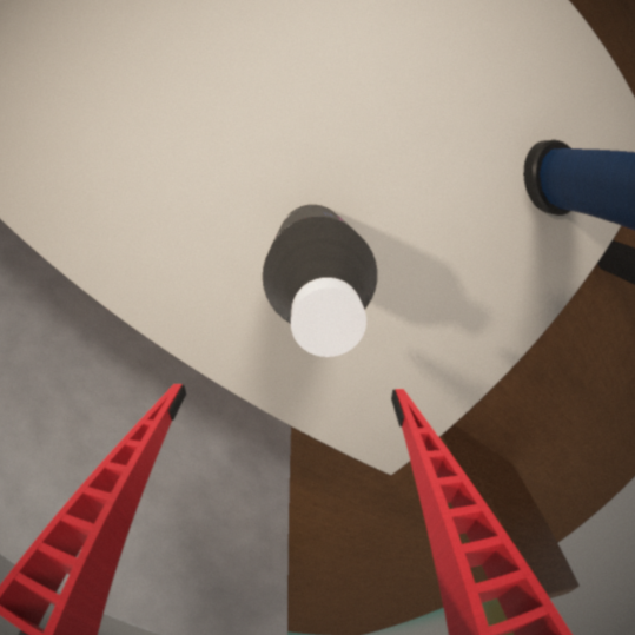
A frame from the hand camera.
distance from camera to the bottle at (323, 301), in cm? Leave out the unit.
12.3
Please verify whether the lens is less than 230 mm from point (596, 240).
No
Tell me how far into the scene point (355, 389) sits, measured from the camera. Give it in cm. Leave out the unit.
38.9
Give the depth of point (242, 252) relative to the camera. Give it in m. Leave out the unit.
0.315
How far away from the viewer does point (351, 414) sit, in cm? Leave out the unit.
40.5
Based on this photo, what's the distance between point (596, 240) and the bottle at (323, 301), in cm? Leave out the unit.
44.4
